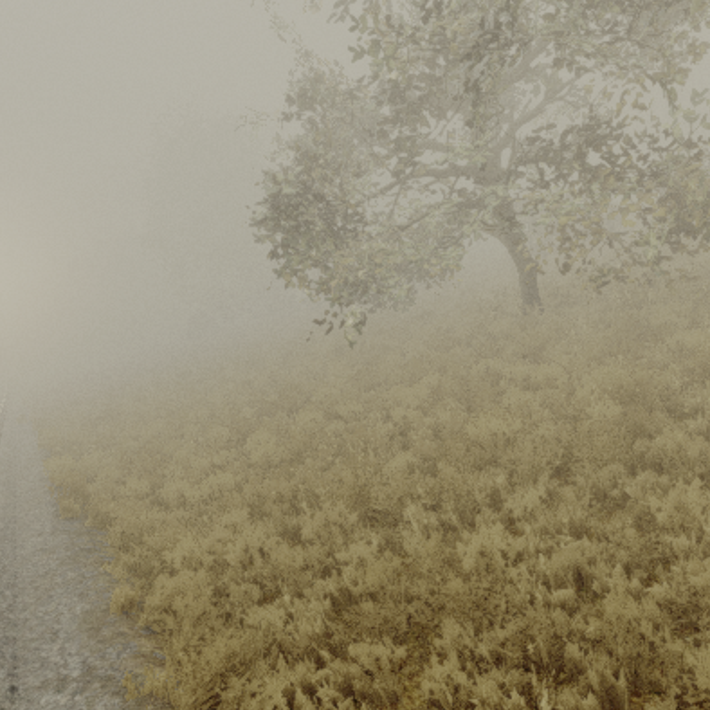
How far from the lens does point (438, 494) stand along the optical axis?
7.17 m

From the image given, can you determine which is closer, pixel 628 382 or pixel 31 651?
pixel 31 651

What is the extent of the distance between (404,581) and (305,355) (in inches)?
657

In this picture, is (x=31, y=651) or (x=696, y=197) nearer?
(x=31, y=651)

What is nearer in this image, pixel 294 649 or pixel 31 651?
pixel 294 649

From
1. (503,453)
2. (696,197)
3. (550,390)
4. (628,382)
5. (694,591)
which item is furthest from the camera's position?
(696,197)

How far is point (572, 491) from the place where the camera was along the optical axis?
5.91 meters

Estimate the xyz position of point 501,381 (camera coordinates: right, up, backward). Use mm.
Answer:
(2499, -555, -10671)

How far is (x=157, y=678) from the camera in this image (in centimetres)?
441

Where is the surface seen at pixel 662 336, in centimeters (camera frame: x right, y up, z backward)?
(502, 19, -1063)

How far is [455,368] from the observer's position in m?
12.1

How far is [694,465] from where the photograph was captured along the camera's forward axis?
243 inches

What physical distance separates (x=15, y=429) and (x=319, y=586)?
24864 millimetres

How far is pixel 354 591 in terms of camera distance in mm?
5288

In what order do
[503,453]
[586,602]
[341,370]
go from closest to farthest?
1. [586,602]
2. [503,453]
3. [341,370]

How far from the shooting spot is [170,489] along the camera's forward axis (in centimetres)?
947

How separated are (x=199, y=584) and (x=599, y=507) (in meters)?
4.24

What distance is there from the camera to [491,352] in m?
13.2

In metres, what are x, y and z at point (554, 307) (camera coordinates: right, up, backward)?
(5.13, 1.10, -16.57)

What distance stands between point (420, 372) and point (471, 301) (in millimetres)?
8863

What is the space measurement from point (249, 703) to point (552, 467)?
4.80 meters

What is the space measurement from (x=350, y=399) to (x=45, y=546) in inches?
259

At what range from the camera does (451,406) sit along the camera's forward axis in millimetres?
10062
